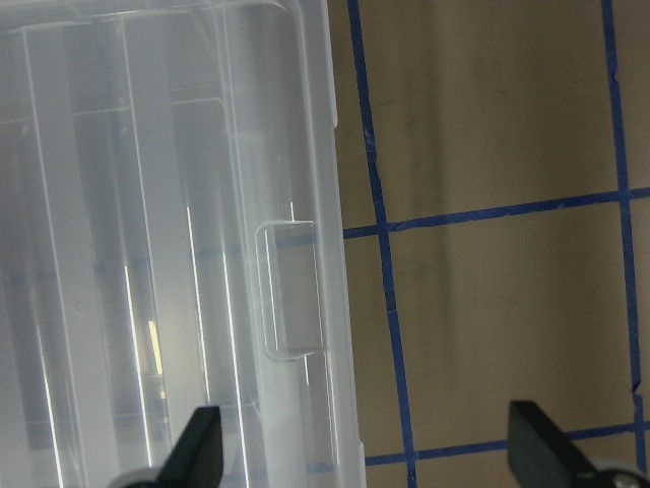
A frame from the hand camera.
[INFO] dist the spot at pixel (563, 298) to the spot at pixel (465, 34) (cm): 27.5
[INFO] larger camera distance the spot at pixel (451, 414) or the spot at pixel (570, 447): spot at pixel (451, 414)
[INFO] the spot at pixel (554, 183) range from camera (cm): 45.9
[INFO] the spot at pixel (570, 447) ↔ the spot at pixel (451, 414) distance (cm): 39.7
